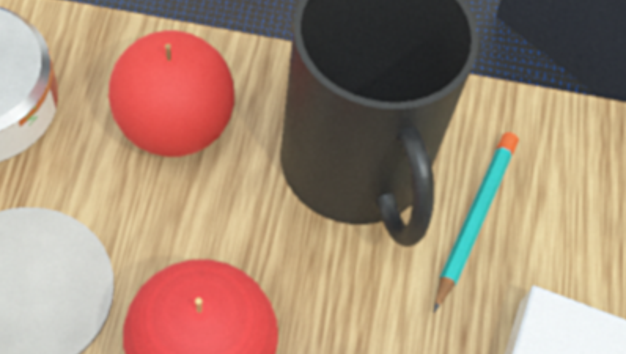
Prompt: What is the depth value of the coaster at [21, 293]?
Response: approximately 44.9cm

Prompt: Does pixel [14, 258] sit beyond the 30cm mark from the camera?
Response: yes

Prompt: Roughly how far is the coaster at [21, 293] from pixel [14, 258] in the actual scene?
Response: approximately 1.9cm

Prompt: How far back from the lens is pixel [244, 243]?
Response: approximately 47.7cm

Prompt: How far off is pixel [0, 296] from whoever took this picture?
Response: approximately 44.7cm

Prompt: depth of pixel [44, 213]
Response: approximately 47.1cm

